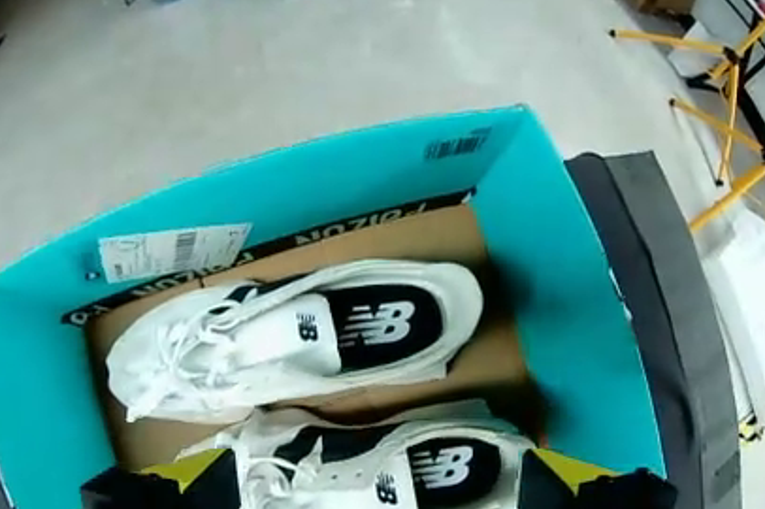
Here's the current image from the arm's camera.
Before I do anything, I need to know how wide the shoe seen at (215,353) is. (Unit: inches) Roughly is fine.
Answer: Around 3 in, I'd say.
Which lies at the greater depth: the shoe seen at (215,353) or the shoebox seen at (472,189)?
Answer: I think the shoebox.
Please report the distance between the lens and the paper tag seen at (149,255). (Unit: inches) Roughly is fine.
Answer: Roughly 10 in from the viewpoint.
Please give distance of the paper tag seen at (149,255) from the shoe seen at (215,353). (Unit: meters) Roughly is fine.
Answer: About 0.09 m apart.
